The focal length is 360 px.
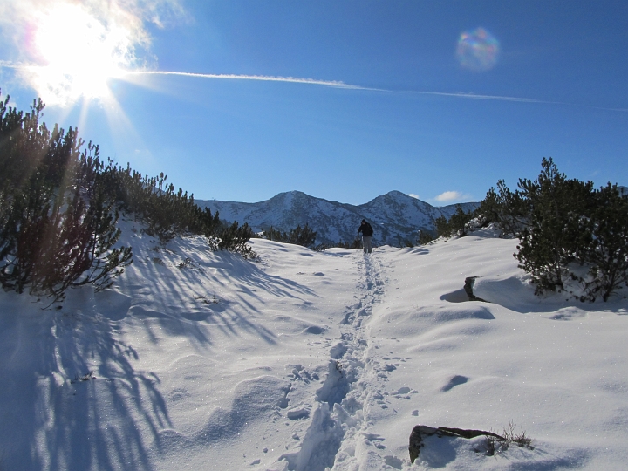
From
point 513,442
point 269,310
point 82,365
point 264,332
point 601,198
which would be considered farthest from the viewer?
point 601,198

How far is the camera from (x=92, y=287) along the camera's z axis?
462cm

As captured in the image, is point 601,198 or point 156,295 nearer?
point 156,295

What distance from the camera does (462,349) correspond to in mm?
3969

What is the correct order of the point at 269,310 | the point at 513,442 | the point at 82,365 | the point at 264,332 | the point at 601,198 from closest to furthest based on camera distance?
1. the point at 513,442
2. the point at 82,365
3. the point at 264,332
4. the point at 269,310
5. the point at 601,198

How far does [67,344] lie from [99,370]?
0.57m

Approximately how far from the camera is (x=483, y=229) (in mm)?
13312

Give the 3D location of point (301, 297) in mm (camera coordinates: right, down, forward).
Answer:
(-221, 1088, 6262)

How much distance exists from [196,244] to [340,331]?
583 centimetres

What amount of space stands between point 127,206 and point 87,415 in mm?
7881

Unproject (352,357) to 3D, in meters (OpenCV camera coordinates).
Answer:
(0.43, 1.35, 3.97)

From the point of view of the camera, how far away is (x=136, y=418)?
2.58m

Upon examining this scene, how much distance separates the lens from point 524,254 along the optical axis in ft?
20.1

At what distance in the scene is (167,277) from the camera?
601cm

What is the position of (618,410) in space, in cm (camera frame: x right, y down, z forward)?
(212, 121, 249)

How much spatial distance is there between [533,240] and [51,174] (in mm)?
9614

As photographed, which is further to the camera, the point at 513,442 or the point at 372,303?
the point at 372,303

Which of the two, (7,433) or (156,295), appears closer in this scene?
(7,433)

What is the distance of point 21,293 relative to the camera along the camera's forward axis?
392 centimetres

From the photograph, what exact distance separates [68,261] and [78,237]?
335 mm

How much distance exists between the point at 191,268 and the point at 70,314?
3069mm

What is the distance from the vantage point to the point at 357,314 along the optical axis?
18.4ft

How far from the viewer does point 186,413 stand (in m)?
2.69
